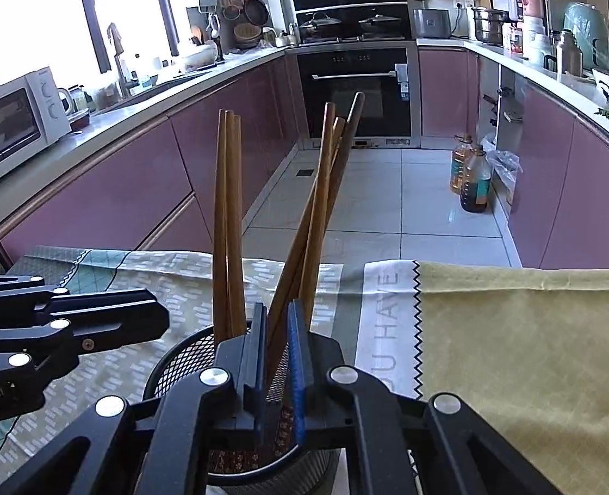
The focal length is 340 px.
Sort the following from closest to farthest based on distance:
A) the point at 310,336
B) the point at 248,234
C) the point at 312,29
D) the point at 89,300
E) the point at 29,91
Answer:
the point at 310,336 → the point at 89,300 → the point at 29,91 → the point at 248,234 → the point at 312,29

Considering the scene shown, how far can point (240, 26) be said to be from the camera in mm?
2228

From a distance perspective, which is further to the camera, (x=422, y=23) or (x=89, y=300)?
(x=422, y=23)

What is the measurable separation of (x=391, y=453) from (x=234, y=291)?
0.362 feet

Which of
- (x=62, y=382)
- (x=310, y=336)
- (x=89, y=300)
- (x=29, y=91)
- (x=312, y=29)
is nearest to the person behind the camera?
(x=310, y=336)

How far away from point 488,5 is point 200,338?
8.949 feet

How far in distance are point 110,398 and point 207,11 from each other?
8.368ft

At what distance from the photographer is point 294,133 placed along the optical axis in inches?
93.44

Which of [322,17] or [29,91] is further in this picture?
[322,17]

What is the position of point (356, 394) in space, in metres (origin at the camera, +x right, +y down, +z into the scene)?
(0.013, 0.035, 0.075)

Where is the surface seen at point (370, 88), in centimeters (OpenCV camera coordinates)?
(46.3, -106.5, 205.3)

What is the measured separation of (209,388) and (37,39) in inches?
68.46

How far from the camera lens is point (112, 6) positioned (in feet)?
4.328

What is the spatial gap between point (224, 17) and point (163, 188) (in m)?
1.926

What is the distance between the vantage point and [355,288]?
30.4 centimetres

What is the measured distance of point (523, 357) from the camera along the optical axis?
0.212m

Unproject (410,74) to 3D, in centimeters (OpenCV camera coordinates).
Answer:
(72.0, -111.6, 191.0)

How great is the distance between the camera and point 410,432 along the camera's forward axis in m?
0.068

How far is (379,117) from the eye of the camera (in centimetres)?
217.5

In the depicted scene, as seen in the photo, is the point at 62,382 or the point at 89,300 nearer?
the point at 89,300

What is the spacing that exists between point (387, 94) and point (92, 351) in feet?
7.588

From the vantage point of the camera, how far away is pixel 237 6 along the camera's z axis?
2.123 meters

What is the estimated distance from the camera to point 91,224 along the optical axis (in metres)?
0.740
